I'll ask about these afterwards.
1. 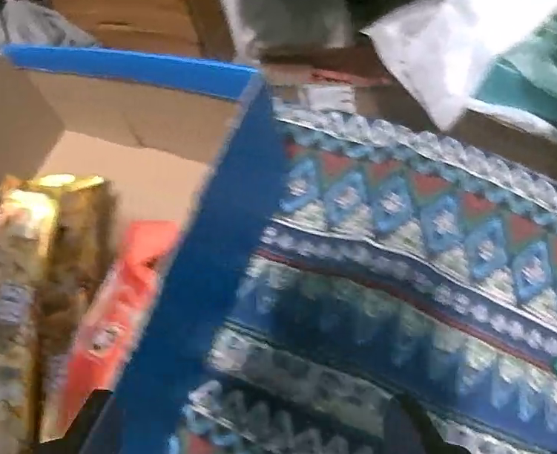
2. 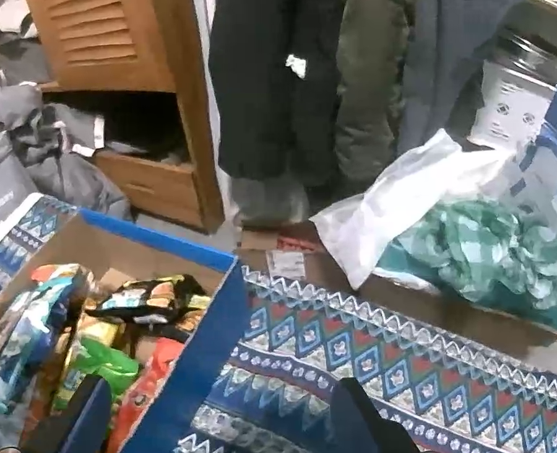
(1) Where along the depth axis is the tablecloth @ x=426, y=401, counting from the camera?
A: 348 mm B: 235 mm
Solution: A
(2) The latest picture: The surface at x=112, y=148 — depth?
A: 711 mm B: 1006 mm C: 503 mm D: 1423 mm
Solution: B
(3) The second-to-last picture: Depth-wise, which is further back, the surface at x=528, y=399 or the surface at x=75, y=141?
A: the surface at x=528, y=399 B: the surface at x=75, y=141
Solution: B
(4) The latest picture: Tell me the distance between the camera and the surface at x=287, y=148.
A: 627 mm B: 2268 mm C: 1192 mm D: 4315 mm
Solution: A
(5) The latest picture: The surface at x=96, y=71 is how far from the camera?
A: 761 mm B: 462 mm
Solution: A
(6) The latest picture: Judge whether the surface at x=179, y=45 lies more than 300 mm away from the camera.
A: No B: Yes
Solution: B
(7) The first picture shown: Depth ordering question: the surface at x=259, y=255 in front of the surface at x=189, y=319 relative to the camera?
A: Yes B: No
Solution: B
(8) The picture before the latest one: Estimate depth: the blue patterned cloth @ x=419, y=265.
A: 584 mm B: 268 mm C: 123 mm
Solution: B
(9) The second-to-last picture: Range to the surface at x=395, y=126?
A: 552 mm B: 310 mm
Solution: B
